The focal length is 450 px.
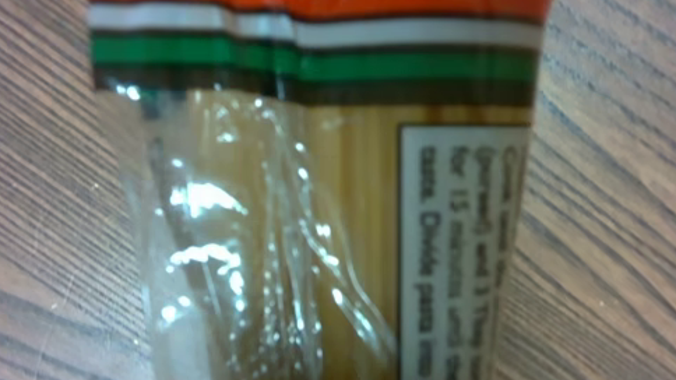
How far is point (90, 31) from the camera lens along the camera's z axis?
0.148 m

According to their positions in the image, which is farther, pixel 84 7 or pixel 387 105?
pixel 84 7

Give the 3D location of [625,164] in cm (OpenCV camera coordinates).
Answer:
(9.1, -0.8, 13.9)

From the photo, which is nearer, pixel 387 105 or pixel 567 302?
pixel 387 105

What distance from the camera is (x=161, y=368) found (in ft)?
0.542

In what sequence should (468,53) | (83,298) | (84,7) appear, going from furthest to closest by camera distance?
(83,298)
(84,7)
(468,53)

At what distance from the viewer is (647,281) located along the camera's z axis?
145 mm

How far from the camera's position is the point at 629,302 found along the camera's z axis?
0.147m

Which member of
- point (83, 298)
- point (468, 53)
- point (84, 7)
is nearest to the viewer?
point (468, 53)

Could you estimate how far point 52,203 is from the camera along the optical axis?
163 millimetres

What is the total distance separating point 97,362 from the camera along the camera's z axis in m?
0.173

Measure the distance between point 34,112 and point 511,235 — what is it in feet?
0.536

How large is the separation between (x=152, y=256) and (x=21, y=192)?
5.6 cm

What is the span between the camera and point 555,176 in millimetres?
142

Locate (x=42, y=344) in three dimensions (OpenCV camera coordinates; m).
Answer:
(-0.112, 0.059, 0.174)

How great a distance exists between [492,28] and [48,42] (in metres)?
0.139

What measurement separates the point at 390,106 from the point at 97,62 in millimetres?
92

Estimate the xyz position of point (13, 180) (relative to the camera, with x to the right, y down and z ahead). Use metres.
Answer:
(-0.113, -0.003, 0.163)

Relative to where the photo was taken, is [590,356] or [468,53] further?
[590,356]

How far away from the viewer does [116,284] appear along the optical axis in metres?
0.165

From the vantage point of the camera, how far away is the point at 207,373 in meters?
0.151

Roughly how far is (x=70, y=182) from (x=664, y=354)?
21.5 cm

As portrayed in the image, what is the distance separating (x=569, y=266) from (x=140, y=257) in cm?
14.5
